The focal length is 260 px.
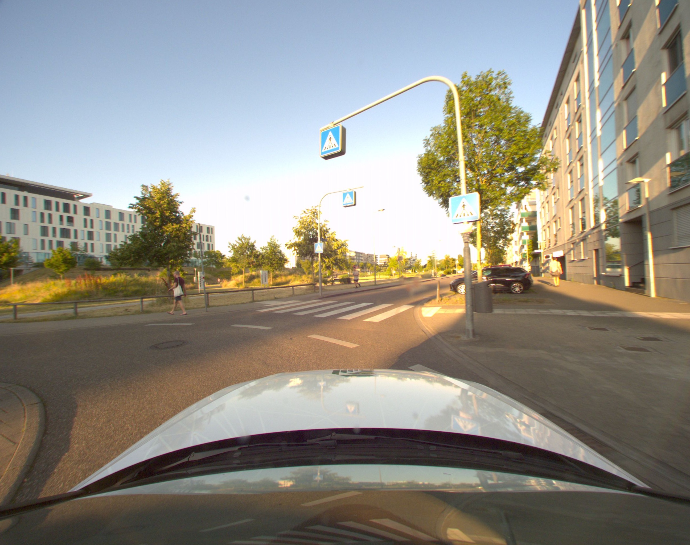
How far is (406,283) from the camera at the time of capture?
2875 centimetres

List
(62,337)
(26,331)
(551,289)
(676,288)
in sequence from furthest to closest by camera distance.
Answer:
(551,289), (676,288), (26,331), (62,337)

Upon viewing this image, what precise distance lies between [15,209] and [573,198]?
354ft

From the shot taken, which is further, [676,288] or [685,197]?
[676,288]

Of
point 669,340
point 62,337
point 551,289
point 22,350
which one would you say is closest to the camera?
point 669,340

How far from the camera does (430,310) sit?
9.69 metres

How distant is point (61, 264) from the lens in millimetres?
30805

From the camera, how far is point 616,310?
743 cm

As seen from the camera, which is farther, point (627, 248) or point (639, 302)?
point (627, 248)

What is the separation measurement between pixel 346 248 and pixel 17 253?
27.0 m

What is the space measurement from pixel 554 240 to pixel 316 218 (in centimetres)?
2553

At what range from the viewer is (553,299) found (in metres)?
10.4

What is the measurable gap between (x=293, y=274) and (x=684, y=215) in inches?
1701

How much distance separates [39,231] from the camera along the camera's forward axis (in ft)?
217

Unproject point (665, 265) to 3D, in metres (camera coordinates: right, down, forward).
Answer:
(11.44, -0.18, 9.35)

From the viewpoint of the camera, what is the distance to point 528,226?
53555mm

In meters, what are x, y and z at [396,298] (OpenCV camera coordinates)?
(2.57, 1.50, 14.27)

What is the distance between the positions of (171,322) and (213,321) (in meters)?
1.41

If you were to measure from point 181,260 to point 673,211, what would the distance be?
21.4 metres

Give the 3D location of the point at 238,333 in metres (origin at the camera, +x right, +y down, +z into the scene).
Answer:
(-2.92, 1.60, 6.76)

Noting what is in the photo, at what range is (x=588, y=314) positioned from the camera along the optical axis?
7.13 metres

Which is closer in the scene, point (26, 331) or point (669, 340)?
point (669, 340)

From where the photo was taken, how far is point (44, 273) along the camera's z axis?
172 feet
